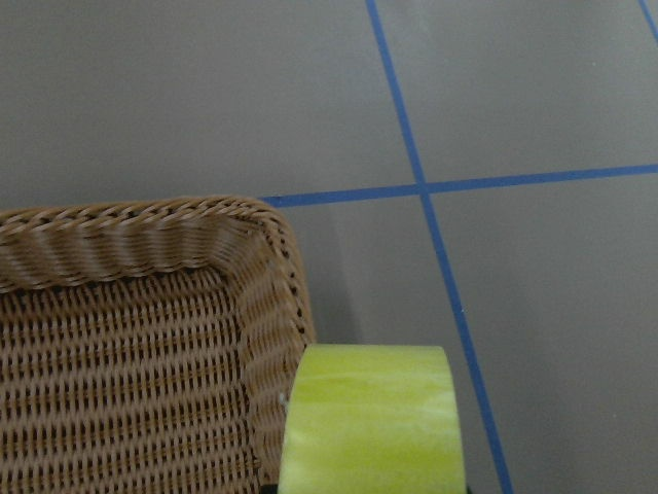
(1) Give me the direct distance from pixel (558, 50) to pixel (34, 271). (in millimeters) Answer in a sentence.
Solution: The straight-line distance between pixel (558, 50) and pixel (34, 271) is 512 millimeters.
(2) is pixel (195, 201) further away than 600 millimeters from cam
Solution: No
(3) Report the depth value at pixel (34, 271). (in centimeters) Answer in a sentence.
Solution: The camera sees pixel (34, 271) at a depth of 28.4 centimeters.
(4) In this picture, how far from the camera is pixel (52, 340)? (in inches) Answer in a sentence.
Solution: Pixel (52, 340) sits 11.3 inches from the camera.
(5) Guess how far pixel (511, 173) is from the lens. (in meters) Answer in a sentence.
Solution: Pixel (511, 173) is at a depth of 0.435 meters.
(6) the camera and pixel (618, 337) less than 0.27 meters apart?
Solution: No
